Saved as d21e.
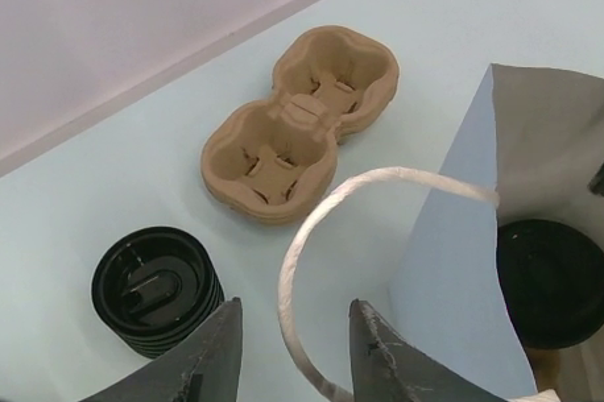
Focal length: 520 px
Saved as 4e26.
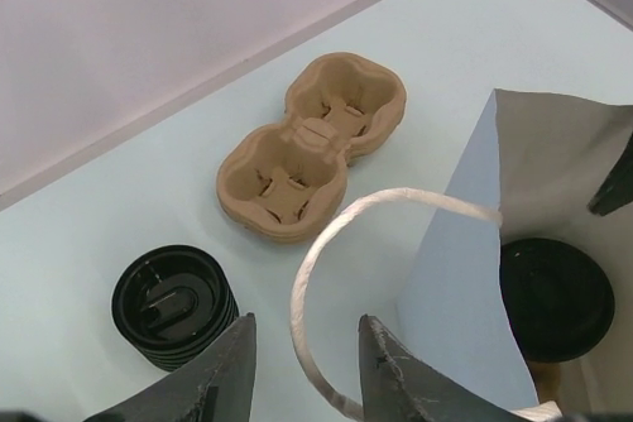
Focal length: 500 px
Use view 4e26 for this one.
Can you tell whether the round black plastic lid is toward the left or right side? right
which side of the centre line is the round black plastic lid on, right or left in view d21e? right
